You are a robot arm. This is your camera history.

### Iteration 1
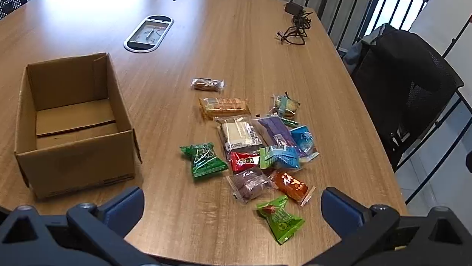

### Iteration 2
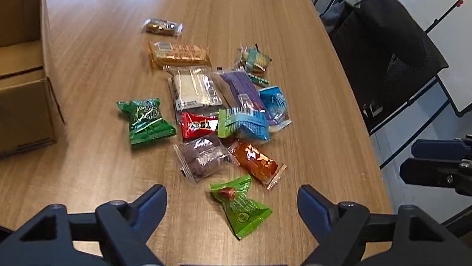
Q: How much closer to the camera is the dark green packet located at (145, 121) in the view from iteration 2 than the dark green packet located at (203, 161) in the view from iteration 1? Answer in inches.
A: 4.3 inches
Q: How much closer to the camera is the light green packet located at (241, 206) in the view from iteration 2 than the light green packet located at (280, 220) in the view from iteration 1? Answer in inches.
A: 3.2 inches
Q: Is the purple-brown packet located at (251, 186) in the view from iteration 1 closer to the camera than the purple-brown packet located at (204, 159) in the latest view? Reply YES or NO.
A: NO
